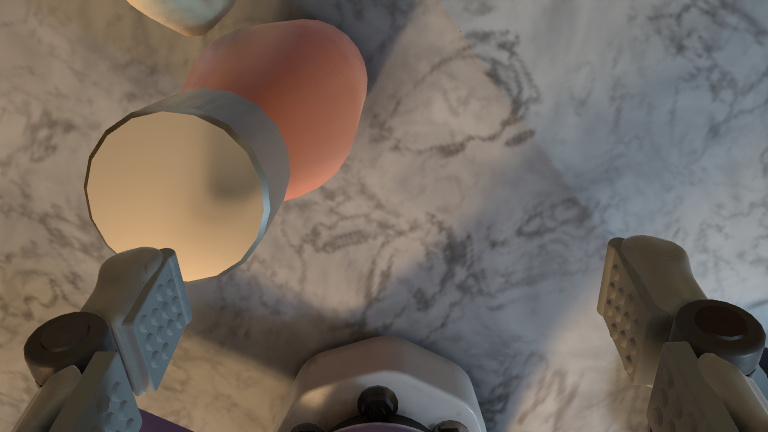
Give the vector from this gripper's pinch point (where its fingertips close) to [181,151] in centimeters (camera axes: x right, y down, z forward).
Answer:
(-4.6, -2.6, 1.3)

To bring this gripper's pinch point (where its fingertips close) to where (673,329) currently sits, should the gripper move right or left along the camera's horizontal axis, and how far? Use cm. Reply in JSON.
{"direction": "right", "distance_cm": 4.4}

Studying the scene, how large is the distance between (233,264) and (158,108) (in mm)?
38

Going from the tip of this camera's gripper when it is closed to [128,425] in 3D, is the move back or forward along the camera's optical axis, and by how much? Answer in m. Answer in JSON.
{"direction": "back", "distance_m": 0.025}

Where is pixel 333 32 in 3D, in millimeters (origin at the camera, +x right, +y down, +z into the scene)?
(-26, -94, 335)

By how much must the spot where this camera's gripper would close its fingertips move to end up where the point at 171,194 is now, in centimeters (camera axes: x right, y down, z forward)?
(-4.9, -1.7, 1.6)

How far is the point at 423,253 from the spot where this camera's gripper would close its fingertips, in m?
0.299

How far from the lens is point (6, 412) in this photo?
1.532 feet

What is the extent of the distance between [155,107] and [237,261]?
39mm

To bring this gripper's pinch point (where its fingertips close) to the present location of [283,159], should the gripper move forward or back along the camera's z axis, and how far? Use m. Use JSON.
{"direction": "forward", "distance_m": 0.039}

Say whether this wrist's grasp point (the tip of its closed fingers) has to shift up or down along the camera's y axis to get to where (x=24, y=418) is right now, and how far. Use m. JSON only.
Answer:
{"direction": "down", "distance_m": 0.017}

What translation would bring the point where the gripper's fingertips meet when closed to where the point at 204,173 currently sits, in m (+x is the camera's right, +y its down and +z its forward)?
(-0.041, -0.021, 0.015)

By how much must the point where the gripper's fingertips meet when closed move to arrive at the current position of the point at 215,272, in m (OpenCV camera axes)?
(-0.040, 0.001, 0.022)

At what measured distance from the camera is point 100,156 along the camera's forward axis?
144mm

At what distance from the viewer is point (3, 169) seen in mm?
413

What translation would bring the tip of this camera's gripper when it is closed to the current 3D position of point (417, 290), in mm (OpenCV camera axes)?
(21, 38, 306)

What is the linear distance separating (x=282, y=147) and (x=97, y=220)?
0.048 metres

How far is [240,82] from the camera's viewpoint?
0.635ft

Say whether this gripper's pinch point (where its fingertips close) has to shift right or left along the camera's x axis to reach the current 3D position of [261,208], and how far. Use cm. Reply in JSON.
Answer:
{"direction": "left", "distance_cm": 2.9}

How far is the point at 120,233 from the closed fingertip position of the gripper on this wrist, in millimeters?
65
